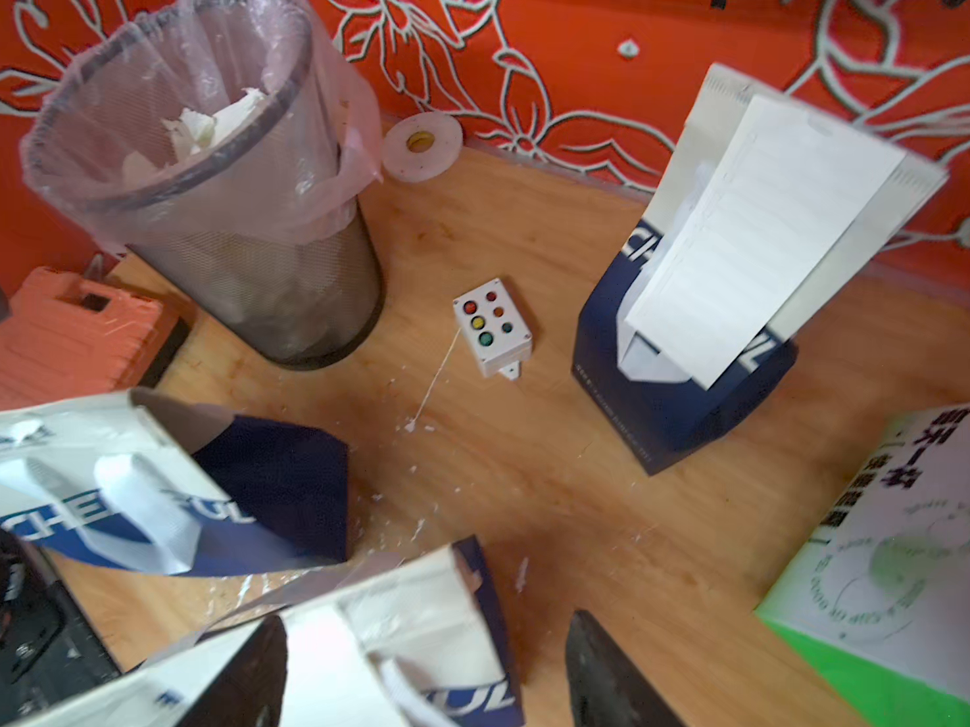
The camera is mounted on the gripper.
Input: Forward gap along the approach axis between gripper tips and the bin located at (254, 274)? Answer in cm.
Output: 31.5 centimetres.
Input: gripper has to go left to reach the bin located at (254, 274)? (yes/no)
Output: Yes
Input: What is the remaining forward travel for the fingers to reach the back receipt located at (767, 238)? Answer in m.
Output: Roughly 0.188 metres ahead of the tips.
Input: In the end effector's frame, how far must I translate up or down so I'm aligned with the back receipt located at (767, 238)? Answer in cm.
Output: The up/down offset of the back receipt located at (767, 238) from the tool axis, in the end effector's frame, is 4.7 centimetres up.
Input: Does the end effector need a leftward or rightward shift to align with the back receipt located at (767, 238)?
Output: Right, as far as I can tell.
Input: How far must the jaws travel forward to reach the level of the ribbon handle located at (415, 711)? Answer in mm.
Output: 56 millimetres from the fingertips.
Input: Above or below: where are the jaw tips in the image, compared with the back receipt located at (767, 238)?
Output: The jaw tips appear below the back receipt located at (767, 238) in the image.
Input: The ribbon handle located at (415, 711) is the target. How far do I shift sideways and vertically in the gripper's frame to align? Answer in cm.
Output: You'd move 0.7 centimetres to the left and 12.7 centimetres down.
